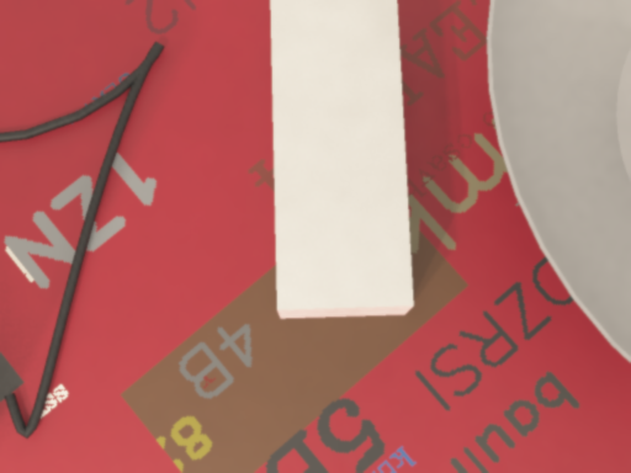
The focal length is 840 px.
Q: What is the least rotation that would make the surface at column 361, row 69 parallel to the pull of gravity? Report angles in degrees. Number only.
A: 90
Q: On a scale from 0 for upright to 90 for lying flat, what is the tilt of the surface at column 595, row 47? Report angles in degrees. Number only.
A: 52
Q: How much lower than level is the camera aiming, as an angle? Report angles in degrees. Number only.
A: 79
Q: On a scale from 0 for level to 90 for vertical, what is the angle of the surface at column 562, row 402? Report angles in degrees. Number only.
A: 0
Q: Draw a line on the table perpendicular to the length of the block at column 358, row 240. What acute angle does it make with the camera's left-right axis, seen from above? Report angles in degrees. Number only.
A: 2
